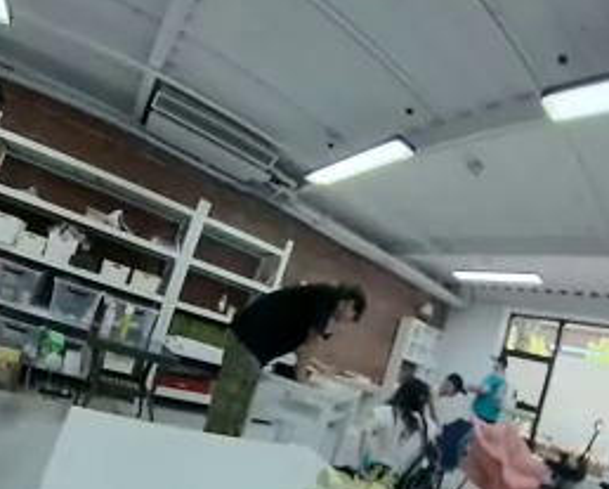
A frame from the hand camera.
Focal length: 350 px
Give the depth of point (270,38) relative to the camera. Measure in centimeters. ~255.5 centimeters
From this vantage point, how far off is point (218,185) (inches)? ~163.9 inches
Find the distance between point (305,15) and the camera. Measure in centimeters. ~226.8 centimeters
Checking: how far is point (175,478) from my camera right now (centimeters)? ~49.4 centimeters
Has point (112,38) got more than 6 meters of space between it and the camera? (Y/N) N
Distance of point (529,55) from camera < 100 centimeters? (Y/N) N
